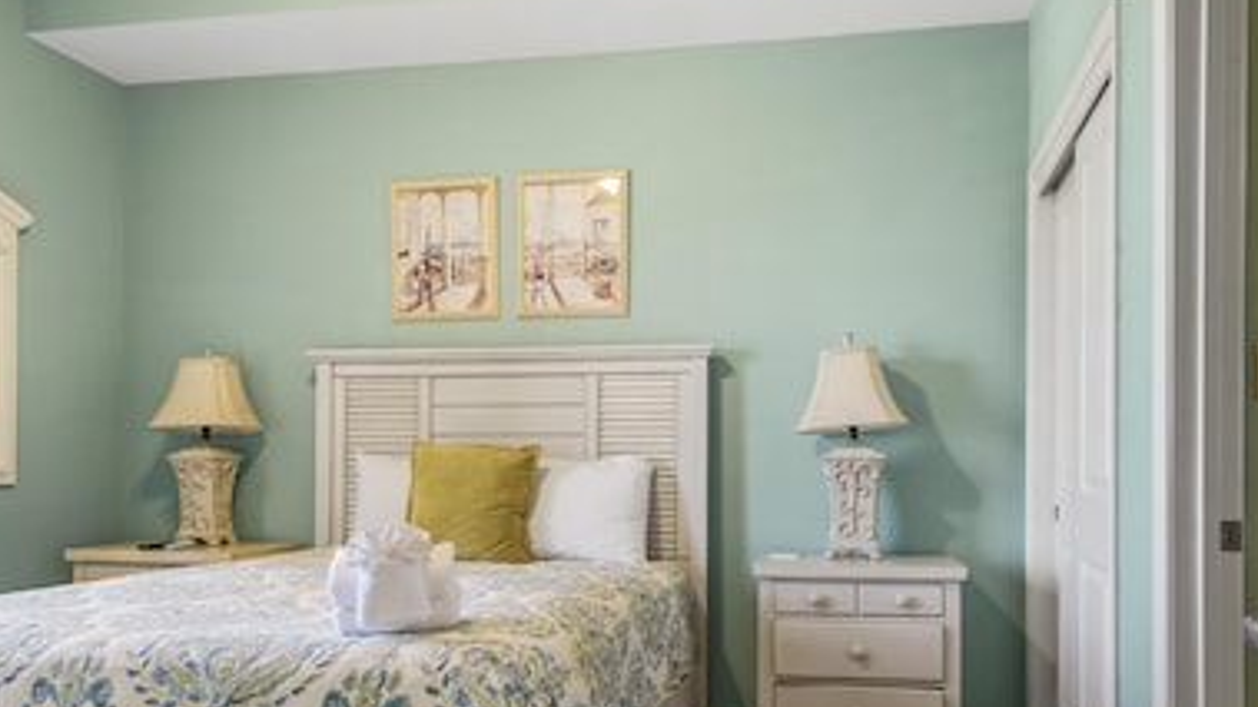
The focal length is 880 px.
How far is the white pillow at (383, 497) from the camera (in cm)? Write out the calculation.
Edge pixels: (407, 453), (349, 533)
Actual span ~ 36.7 cm
Apparent span = sqrt((407 - 349)**2 + (533 - 453)**2) = 99 px
Distance from the camera = focal length * actual span / apparent span = 880 * 36.7 / 99 = 326.2 cm
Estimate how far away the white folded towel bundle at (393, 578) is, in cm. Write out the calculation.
Edge pixels: (326, 579), (458, 579)
Actual span ~ 25.2 cm
Apparent span = 458 - 326 = 132 px
Distance from the camera = focal length * actual span / apparent span = 880 * 25.2 / 132 = 168.0 cm
